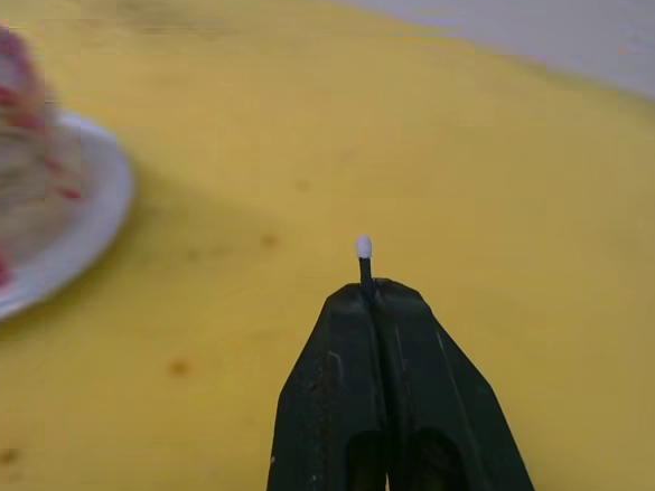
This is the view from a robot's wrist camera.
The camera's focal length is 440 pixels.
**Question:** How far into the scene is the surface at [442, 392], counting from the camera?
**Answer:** Roughly 6.3 centimeters

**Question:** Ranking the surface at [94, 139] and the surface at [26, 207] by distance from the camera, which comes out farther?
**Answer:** The surface at [94, 139]

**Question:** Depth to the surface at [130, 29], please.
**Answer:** Roughly 27.6 centimeters

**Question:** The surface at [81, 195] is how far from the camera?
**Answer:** Roughly 16.1 centimeters

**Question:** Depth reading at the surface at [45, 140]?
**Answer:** Roughly 14.1 centimeters

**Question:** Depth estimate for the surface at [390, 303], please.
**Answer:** Roughly 8.1 centimeters

